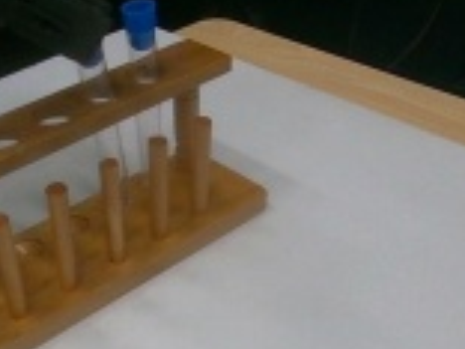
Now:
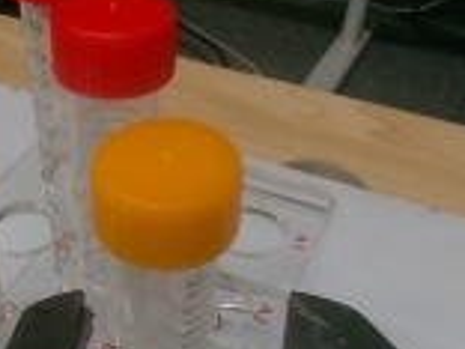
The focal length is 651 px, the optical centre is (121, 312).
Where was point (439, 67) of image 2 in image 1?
out of view
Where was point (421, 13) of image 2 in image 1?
out of view
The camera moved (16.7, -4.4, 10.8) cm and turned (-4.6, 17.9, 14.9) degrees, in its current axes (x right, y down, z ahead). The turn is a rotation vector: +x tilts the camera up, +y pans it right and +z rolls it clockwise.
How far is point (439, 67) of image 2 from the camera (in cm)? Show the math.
Same point in image 1: out of view, so can't triangulate
Depth ≈ 149.1 cm
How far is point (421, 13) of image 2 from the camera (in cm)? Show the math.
Same point in image 1: out of view, so can't triangulate
Depth ≈ 160.9 cm
